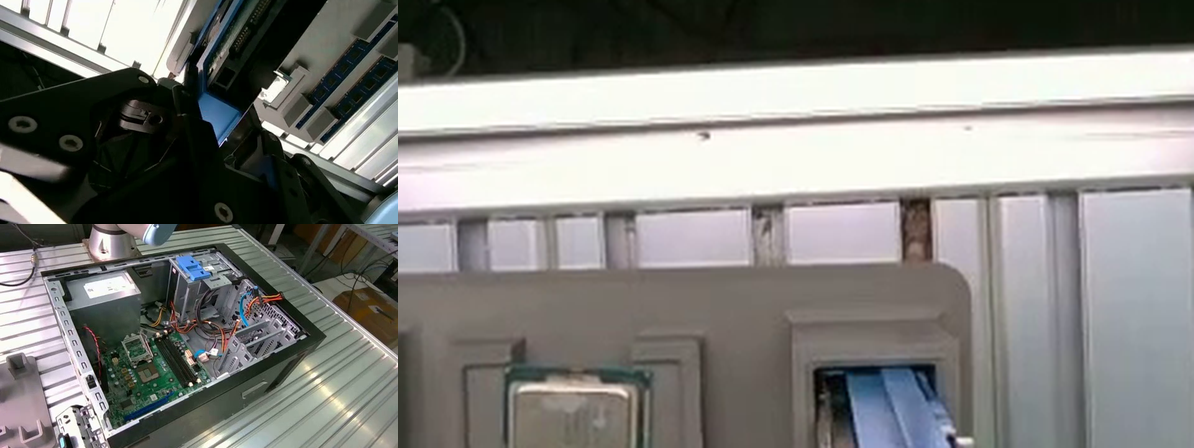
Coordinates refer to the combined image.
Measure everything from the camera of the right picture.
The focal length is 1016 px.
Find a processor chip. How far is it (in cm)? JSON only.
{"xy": [575, 439], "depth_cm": 25.6}
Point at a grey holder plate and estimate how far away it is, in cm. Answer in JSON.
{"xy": [706, 318], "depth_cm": 26.9}
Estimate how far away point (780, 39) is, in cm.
109.9
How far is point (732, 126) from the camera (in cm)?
27.5
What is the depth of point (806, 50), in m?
1.100
